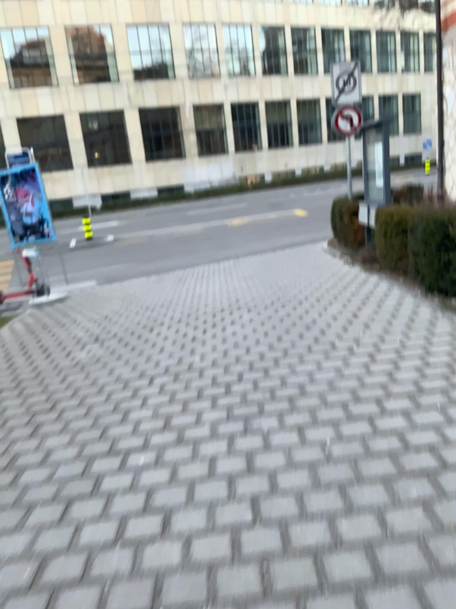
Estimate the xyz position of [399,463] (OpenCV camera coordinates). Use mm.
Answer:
(826, 796, 2436)

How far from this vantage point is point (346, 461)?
2.51 meters

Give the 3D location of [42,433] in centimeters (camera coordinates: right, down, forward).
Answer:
(-122, 90, 337)

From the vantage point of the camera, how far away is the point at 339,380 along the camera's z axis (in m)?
3.51

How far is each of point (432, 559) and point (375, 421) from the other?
42.1 inches

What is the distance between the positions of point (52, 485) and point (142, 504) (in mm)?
611

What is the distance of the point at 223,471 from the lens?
2.58 m

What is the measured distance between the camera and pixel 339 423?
2.90 m

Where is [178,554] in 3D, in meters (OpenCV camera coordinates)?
(-0.19, 1.01, 2.01)

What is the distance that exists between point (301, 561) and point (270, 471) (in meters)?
0.65

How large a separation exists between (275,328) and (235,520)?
2844mm

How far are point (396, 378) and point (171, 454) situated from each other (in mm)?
1611

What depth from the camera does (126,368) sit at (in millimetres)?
4441

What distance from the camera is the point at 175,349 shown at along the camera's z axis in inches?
186

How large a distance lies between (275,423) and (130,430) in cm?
92

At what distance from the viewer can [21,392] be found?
424 centimetres

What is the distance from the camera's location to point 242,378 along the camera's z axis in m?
3.79

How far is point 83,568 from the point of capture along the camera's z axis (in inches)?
79.1
